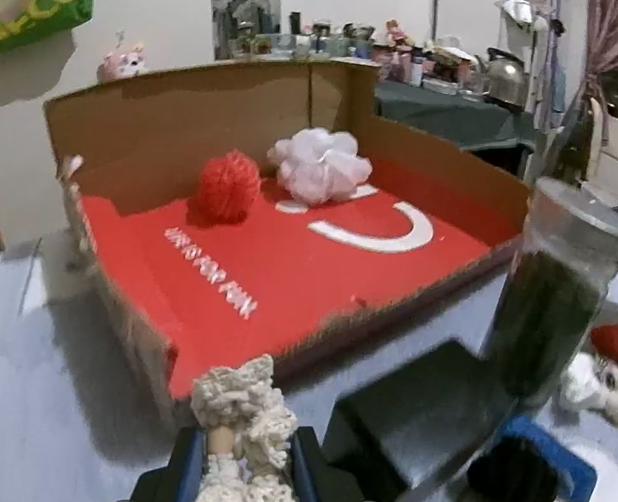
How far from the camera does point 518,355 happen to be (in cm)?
18.3

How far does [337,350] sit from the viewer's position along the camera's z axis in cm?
21.4

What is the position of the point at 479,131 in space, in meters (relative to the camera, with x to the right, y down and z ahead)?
(0.630, -0.464, 1.303)

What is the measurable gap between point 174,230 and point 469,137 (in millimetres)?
1236

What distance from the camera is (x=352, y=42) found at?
1474mm

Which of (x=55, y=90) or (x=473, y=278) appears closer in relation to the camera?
(x=473, y=278)

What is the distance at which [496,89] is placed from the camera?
4.578 feet

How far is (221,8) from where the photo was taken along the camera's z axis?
1202 mm

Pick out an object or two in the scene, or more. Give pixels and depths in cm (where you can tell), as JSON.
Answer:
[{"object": "red yarn ball", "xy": [227, 186], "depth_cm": 32.7}, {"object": "blue brush", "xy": [575, 475]}, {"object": "tall dark jar", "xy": [557, 293], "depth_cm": 16.0}, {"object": "red cardboard box", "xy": [283, 274], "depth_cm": 28.4}, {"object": "black box", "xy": [417, 401], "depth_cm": 12.6}, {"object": "small white plush", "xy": [598, 389]}]

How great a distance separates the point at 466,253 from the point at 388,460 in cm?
27.4

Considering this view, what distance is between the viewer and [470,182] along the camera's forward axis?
0.383 meters

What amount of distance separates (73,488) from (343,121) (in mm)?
469

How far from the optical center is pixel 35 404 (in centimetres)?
16.6

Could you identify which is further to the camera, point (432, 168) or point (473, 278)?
point (432, 168)

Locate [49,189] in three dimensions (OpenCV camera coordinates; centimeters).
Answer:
(-82.7, -24.9, 107.6)

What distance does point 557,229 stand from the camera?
0.152 metres

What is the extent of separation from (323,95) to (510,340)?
35.5 centimetres
